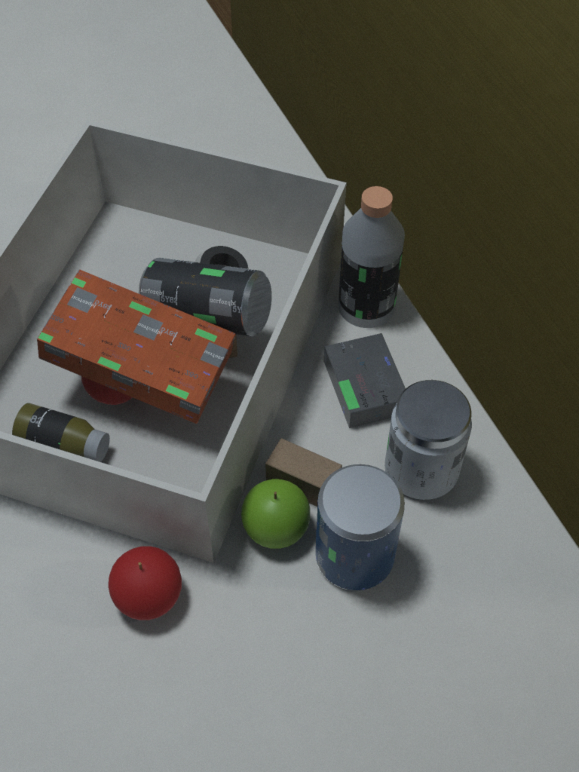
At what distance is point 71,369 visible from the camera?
3.230ft

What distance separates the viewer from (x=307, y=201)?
110.1cm

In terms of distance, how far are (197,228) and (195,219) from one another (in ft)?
0.038

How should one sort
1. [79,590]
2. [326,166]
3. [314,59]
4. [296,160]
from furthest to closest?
[326,166] > [314,59] > [296,160] > [79,590]

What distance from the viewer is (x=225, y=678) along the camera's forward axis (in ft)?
2.915

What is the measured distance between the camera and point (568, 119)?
4.014 ft

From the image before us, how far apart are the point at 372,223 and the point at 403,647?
1.326 ft

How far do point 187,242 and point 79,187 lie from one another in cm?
13.5

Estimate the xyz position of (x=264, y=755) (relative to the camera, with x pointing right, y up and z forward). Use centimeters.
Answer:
(-2.0, -30.9, 85.2)

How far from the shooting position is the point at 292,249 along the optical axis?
117.2 cm

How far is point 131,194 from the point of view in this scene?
3.906 ft

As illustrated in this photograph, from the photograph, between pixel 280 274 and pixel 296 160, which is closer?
pixel 280 274

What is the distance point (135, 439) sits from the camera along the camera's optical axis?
102.6 cm

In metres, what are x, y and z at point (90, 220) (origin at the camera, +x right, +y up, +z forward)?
(-0.233, 0.193, 1.189)

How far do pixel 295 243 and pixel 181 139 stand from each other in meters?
0.238

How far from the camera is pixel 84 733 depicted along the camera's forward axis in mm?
862

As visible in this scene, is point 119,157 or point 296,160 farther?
point 296,160
